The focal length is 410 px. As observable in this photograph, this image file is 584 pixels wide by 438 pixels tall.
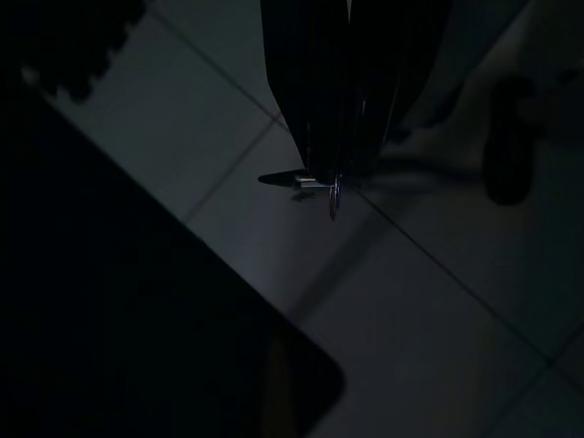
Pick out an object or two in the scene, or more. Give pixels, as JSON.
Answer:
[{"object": "dark mat", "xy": [107, 307]}, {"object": "thin metal key", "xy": [291, 181]}]

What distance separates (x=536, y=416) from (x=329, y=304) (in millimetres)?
380

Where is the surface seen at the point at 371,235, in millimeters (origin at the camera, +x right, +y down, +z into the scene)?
(132, 27, 676)

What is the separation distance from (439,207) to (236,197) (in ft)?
1.129

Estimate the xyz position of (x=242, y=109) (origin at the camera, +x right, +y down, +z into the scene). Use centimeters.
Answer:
(-8.7, -19.3, 72.0)

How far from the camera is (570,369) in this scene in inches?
25.02

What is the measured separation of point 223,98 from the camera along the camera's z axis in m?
0.727

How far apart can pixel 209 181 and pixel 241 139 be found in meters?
0.093

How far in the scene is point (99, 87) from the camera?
0.769 metres

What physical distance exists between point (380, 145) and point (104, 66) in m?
0.828

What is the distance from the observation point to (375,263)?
2.213 ft

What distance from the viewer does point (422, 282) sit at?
0.662 metres

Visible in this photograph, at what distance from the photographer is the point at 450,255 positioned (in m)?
0.656

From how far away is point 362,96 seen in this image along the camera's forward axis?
0.241 feet

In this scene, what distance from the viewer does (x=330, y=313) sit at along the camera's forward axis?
2.243 ft
